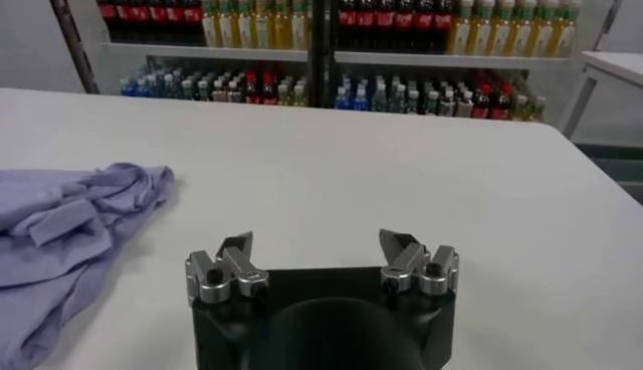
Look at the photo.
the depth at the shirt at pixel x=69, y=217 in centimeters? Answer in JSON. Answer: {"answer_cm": 32.0}
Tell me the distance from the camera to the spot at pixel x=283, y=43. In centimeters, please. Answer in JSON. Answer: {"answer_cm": 135.8}
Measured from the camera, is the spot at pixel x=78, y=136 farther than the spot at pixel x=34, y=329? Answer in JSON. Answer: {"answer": true}
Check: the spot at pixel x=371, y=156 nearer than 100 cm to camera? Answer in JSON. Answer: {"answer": true}
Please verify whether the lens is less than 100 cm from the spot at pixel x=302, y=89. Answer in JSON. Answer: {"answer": false}
